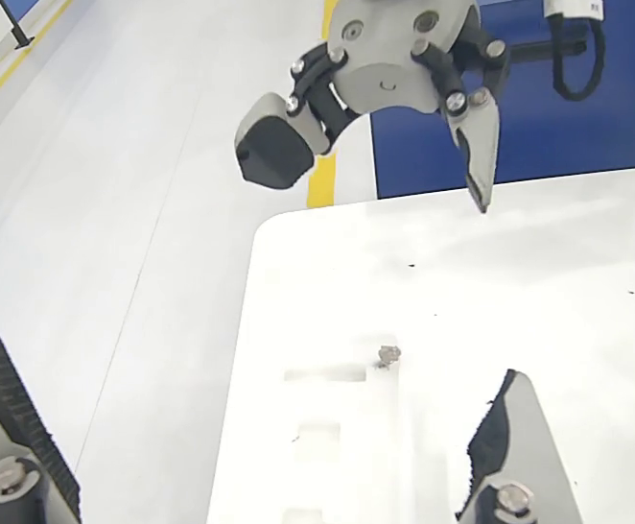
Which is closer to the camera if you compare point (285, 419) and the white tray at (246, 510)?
The white tray at (246, 510)
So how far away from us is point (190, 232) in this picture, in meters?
About 1.776 meters
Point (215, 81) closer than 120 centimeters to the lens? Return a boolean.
False
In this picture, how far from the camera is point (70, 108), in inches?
About 109.4 inches
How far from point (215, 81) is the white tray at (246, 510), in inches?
About 99.4 inches
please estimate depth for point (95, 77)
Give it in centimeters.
About 300.5 centimeters
